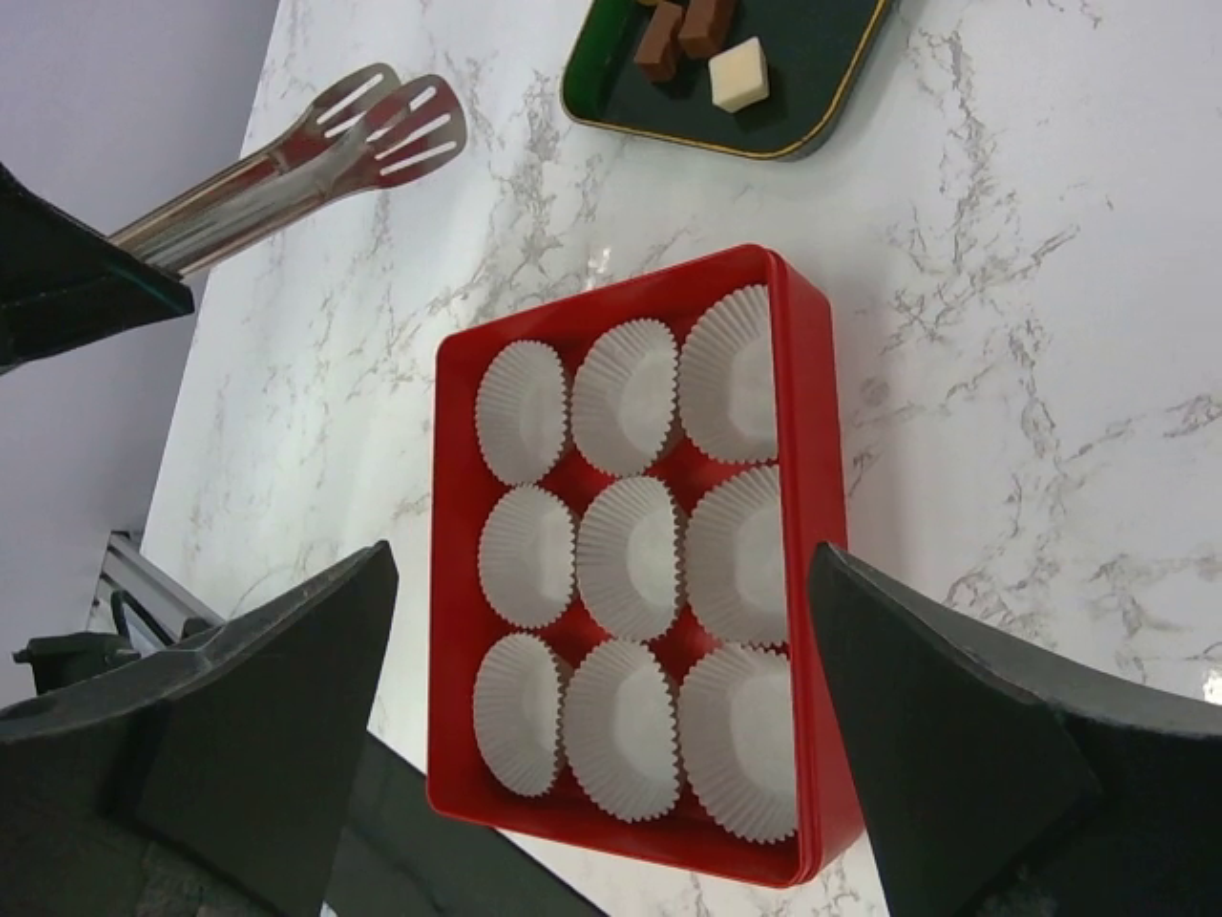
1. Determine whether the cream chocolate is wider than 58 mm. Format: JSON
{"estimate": false}
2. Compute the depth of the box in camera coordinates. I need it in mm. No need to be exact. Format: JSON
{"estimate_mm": 305}
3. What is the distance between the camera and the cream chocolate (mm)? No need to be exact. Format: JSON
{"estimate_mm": 369}
